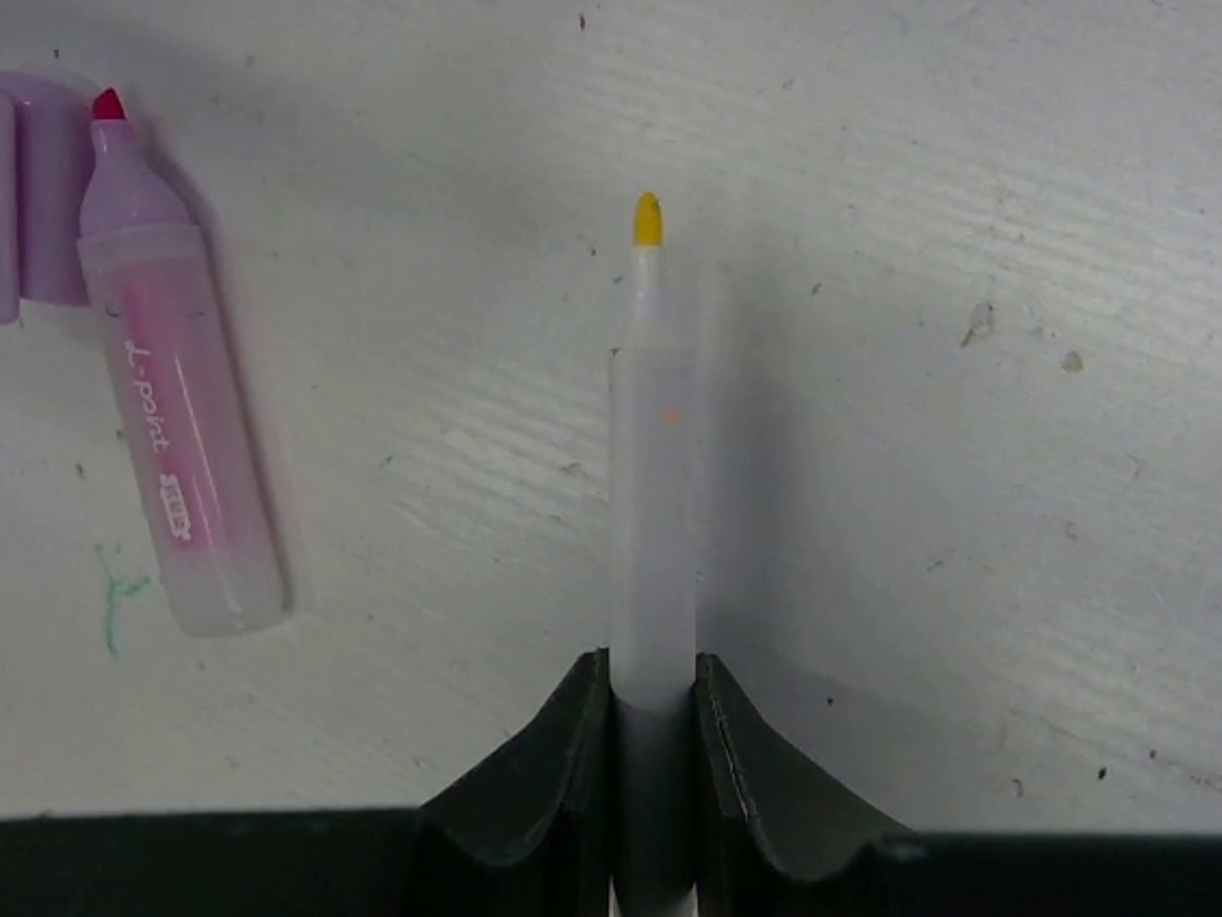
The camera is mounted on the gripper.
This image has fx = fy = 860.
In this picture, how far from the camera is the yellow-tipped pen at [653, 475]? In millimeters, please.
119 mm
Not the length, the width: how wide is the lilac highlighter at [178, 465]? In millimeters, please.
23 mm
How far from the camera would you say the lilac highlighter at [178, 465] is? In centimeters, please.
15.9 cm
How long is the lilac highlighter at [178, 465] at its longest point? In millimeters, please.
101 mm
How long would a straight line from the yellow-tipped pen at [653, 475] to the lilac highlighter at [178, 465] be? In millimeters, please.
98 mm
